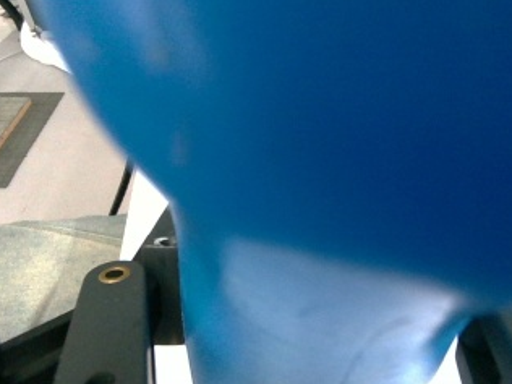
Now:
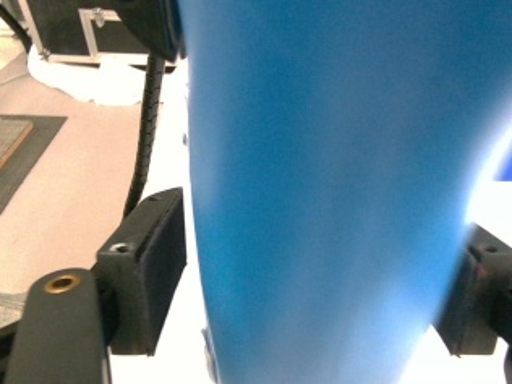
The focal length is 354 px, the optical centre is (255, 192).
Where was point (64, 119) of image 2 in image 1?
[60, 94]
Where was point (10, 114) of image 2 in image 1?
[8, 91]
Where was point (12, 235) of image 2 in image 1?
[20, 205]
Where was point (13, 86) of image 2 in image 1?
[8, 64]
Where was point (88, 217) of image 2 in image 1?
[91, 186]
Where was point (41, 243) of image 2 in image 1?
[48, 211]
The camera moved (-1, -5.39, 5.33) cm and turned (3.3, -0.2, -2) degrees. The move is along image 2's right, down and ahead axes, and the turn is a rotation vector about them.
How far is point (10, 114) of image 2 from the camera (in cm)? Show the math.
In image 1: (8, 91)
Lens distortion: small
Corrected for the turn = (8, 91) rotated by (-3.3, 0.2, 2) degrees = (17, 105)
Parallax in y = 105 - 114 = -9 px, too small to triangulate
Estimated depth ≈ 150.7 cm
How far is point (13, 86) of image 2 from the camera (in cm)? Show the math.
In image 1: (8, 64)
Lens distortion: small
Corrected for the turn = (8, 64) rotated by (-3.3, 0.2, 2) degrees = (19, 79)
Parallax in y = 79 - 86 = -7 px, too small to triangulate
Estimated depth ≈ 168.0 cm
